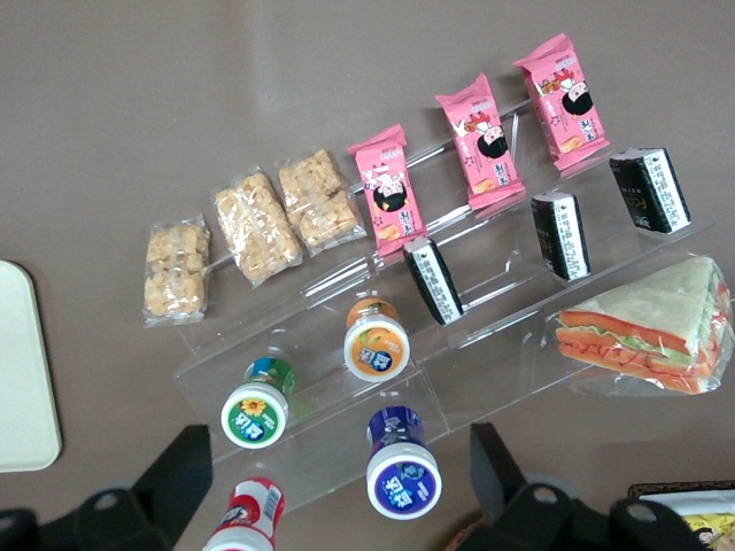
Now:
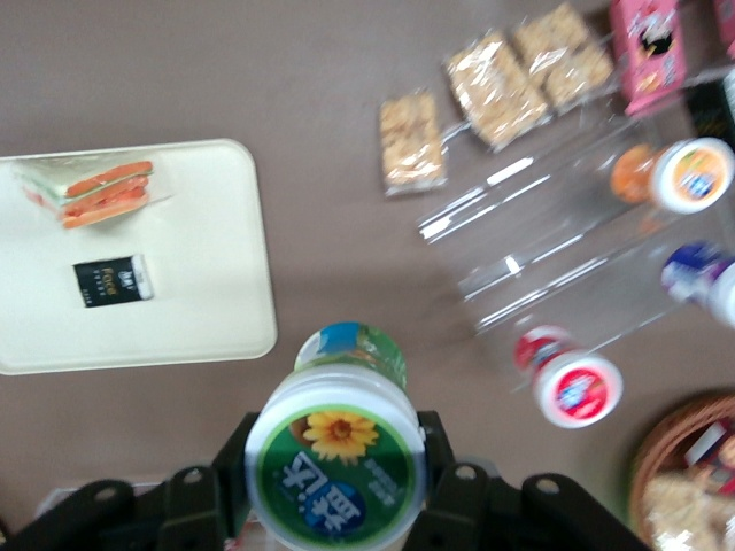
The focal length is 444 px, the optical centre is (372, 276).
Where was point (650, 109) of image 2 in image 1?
[398, 254]
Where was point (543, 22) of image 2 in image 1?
[299, 167]
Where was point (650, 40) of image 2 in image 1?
[385, 195]
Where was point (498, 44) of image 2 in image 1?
[259, 183]
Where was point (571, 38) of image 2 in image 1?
[324, 183]
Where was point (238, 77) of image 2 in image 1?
[15, 199]
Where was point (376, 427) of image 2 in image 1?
out of view
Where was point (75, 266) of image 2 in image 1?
out of view
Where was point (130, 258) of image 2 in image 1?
out of view
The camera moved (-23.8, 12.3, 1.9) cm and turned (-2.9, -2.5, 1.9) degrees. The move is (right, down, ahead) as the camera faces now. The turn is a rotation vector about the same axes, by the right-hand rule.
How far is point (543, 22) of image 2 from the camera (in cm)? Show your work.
Same point in image 1: (299, 167)
Lens distortion: small
Without the rotation = (299, 167) rotated by (2.9, 2.5, -1.9) degrees = (314, 146)
Disparity in x = 314 - 543 = -229 px
Pixels from centre = 314 - 372 = -58 px
Depth = (focal length · move right - pixels from centre · move ahead) / disparity = (444 · (-23.8) - (-58) · 1.9) / (-229) = (-10567.2 - (-110.2)) / (-229) = -10457 / (-229) = 45.7 cm
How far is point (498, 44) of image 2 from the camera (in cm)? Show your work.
Same point in image 1: (259, 183)
Lens distortion: small
Without the rotation = (259, 183) rotated by (2.9, 2.5, -1.9) degrees = (275, 164)
Disparity in x = 275 - 498 = -223 px
Pixels from centre = 275 - 372 = -97 px
Depth = (focal length · move right - pixels from centre · move ahead) / disparity = (444 · (-23.8) - (-97) · 1.9) / (-223) = (-10567.2 - (-184.3)) / (-223) = -10382.9 / (-223) = 46.6 cm
